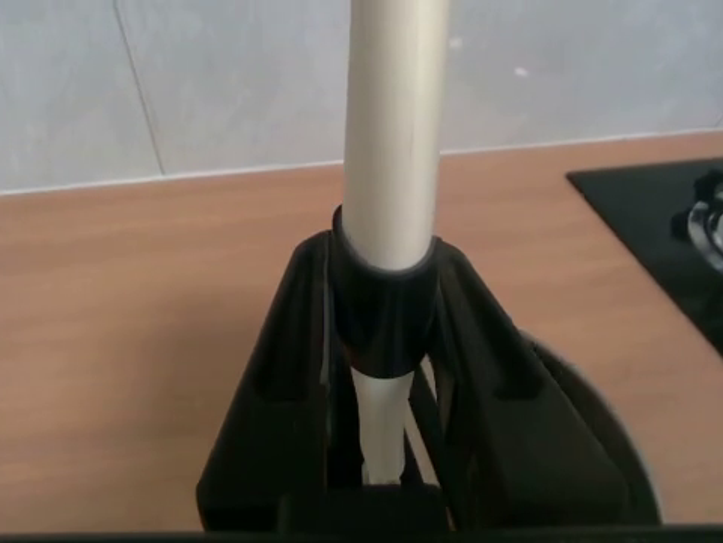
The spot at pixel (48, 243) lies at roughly 0.504 metres from the camera.
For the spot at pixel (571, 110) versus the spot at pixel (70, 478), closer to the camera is the spot at pixel (70, 478).
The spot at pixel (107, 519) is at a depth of 0.320 metres.
